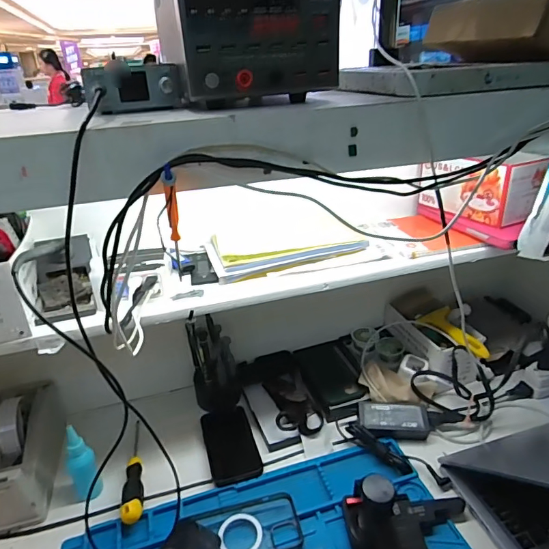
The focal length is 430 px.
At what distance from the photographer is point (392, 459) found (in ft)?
2.064

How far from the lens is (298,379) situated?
0.802 m

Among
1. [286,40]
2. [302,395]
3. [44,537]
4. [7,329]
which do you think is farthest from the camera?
[302,395]

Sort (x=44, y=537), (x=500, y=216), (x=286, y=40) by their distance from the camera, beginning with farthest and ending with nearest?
(x=500, y=216)
(x=44, y=537)
(x=286, y=40)

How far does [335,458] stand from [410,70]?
1.712 feet

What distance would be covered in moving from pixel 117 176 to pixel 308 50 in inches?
8.20

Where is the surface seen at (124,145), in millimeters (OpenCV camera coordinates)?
(-119, -103, 343)

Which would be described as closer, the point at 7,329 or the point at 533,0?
the point at 533,0

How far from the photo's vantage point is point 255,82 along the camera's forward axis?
1.281 ft

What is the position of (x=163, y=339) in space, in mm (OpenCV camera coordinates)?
(-202, 117, 787)

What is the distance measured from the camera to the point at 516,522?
1.765 feet

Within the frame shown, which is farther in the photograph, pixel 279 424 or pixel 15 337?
pixel 279 424

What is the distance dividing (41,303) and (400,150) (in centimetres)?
46.1

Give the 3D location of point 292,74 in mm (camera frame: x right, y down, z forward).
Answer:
(17, -186, 401)

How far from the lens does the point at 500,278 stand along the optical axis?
93.8 centimetres

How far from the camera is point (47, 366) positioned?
737mm

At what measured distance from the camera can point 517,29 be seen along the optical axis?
441 millimetres

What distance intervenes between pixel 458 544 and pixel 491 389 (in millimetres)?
230

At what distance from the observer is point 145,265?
1.893 feet

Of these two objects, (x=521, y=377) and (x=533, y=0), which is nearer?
(x=533, y=0)

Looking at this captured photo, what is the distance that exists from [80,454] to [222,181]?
44.9 cm

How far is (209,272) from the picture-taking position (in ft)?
2.035

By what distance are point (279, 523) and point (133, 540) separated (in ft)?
0.618
